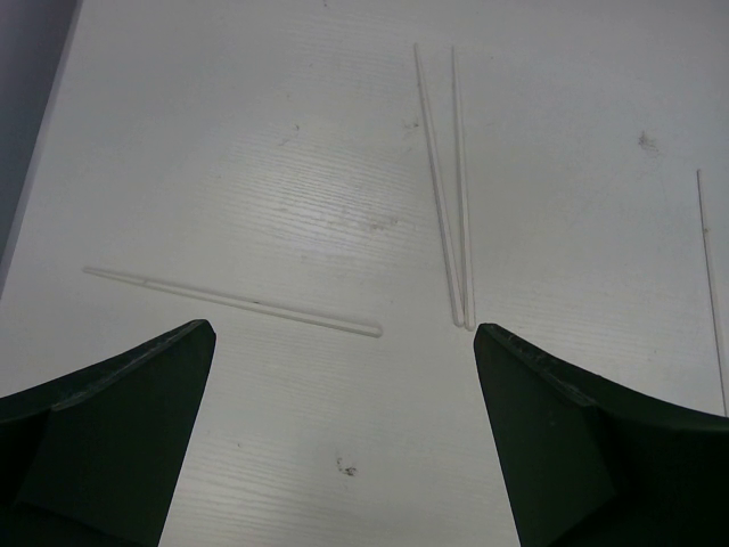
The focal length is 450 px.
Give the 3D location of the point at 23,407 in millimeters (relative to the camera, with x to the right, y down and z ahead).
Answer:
(-58, 22, 76)

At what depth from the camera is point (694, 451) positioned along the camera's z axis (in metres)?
0.052

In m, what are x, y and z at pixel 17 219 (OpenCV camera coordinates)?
(-0.264, -0.048, 0.340)

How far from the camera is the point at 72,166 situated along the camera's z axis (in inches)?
13.49

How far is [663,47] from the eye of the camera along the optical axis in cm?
37.1

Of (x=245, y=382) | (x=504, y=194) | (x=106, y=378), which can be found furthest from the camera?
(x=504, y=194)

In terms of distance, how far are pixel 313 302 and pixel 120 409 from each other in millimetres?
246

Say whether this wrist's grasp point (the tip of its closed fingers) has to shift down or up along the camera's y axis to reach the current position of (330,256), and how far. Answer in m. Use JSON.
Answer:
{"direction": "up", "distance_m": 0.035}

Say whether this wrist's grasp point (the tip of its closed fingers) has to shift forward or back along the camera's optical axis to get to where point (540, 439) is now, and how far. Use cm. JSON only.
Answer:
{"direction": "back", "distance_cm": 5.2}

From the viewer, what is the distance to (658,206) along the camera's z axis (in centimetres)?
35.6

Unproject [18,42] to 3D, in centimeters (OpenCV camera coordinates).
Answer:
(-27.6, -19.3, 35.7)

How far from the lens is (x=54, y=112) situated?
34.8cm

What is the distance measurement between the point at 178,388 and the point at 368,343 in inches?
8.77

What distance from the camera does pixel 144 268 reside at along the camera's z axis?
1.103ft

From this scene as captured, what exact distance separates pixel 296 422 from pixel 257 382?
41mm

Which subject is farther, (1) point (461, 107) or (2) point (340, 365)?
(1) point (461, 107)

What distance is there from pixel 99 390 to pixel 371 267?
0.869 ft

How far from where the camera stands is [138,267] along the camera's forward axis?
0.336 metres

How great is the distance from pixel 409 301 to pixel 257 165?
6.23 inches

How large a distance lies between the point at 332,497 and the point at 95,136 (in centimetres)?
33.1

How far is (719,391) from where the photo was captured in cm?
34.2

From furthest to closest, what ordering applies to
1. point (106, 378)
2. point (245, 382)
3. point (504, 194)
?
point (504, 194) → point (245, 382) → point (106, 378)

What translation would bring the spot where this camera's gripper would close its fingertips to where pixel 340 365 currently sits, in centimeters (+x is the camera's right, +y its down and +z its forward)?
(-0.9, 4.6, 18.5)

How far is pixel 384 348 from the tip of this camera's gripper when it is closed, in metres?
0.192

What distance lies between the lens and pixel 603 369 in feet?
1.118

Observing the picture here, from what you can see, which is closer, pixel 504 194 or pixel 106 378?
pixel 106 378

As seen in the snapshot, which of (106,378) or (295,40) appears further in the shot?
(295,40)
